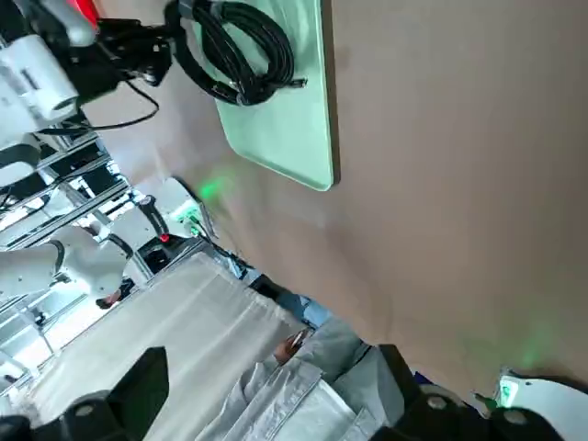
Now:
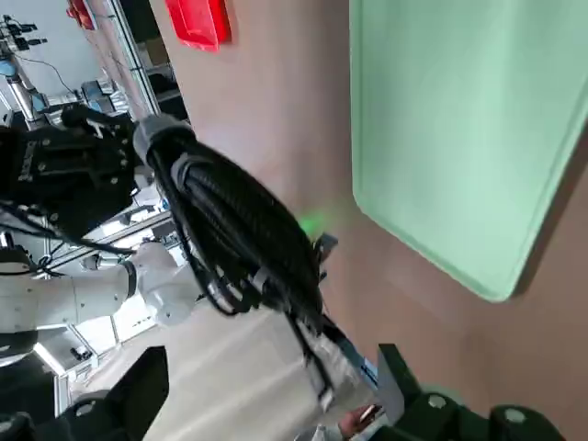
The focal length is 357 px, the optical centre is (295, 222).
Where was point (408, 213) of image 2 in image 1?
[265, 145]
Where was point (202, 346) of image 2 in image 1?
[145, 329]
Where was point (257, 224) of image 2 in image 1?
moved
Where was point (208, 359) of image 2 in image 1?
[153, 339]
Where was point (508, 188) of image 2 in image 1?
[307, 106]
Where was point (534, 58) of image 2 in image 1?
[290, 17]
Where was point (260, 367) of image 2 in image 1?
[203, 332]
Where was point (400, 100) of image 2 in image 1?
hidden
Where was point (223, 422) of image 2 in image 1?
[178, 386]
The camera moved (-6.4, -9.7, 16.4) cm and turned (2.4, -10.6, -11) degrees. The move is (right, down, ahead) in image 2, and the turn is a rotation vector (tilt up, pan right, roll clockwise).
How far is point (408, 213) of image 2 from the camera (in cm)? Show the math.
In image 1: (265, 145)
Lens distortion: small
With the camera's turn undone = (265, 145) rotated by (-2.4, 10.6, 11) degrees = (345, 162)
Disparity in x = 345 - 408 = -63 px
Pixels from centre = 345 - 295 = 50 px
Depth = (focal length · move right - pixels from centre · move ahead) / disparity = (357 · (-6.4) - 50 · 16.4) / (-63) = (-2284.8 - 820) / (-63) = -3104.8 / (-63) = 49.3 cm
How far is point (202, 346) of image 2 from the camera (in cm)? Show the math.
In image 1: (145, 329)
Lens distortion: small
With the camera's turn undone = (145, 329) rotated by (-2.4, 10.6, 11) degrees = (199, 315)
Disparity in y = 315 - 346 = -31 px
Pixels from centre = 315 - 222 = 93 px
Depth = (focal length · move down - pixels from centre · move ahead) / disparity = (357 · (-9.7) - 93 · 16.4) / (-31) = (-3462.9 - 1525.2) / (-31) = -4988.1 / (-31) = 160.9 cm
